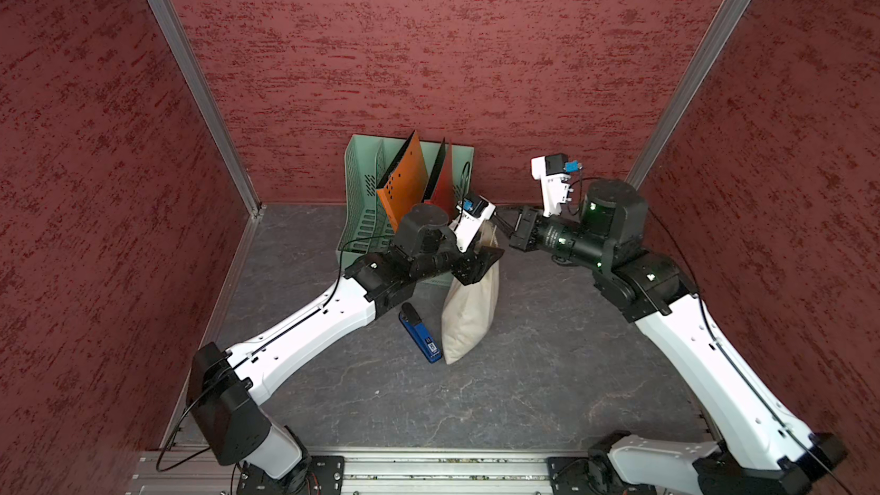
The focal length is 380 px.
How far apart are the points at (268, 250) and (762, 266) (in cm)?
118.8
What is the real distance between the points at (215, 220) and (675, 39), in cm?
122.6
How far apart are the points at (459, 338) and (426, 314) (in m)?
0.17
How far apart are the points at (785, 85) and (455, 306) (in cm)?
74.7
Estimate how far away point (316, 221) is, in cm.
120.5
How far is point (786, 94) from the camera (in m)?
0.71
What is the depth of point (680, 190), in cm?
99.1
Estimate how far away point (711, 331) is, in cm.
43.2
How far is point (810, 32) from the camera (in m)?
0.66
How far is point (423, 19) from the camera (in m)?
0.83
